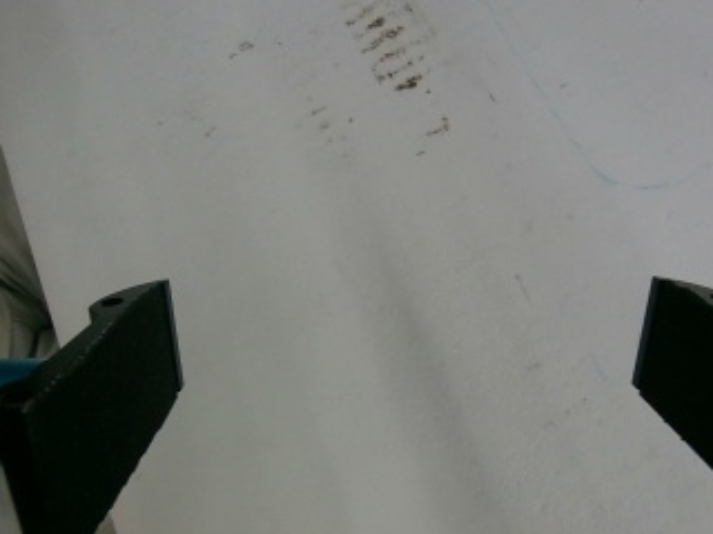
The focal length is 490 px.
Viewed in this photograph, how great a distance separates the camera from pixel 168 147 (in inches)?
11.18

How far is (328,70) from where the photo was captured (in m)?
0.284

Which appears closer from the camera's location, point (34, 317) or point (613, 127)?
point (613, 127)

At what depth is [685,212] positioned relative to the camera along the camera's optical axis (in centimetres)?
24.8

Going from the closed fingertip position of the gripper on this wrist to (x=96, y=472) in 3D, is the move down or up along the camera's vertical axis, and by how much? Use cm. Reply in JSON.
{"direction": "down", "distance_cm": 2.2}

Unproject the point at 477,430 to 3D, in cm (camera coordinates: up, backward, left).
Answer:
(-8.0, -23.6, -5.9)

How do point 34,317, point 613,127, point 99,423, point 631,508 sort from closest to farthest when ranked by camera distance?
point 99,423 < point 631,508 < point 613,127 < point 34,317

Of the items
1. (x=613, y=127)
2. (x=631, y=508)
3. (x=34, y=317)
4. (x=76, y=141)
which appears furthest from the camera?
(x=34, y=317)

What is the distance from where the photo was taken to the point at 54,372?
0.064 meters

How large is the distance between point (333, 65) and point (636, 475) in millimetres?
267

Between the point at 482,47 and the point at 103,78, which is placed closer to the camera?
the point at 482,47

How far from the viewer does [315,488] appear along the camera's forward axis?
0.237 m

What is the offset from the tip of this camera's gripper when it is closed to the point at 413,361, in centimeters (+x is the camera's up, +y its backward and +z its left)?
(-4.0, -13.3, -2.1)

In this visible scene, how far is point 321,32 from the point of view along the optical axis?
29.0 centimetres

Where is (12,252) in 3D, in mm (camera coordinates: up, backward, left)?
(13, -422, 305)

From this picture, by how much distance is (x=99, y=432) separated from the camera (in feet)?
0.234

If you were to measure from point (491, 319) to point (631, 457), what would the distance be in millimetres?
90

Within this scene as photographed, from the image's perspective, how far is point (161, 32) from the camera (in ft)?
0.989

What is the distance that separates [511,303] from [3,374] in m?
0.220

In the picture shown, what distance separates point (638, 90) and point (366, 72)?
0.493ft

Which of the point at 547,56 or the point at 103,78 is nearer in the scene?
the point at 547,56

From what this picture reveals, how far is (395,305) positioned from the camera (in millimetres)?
252

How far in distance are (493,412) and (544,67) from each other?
0.191m

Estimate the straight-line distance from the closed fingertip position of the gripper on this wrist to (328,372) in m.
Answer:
0.145

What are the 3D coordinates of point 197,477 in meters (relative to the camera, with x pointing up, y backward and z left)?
(-0.107, -0.244, 0.081)

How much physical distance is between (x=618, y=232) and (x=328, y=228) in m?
0.151

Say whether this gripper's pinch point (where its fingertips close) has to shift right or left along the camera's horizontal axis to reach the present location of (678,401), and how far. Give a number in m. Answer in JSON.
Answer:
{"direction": "right", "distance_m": 0.048}
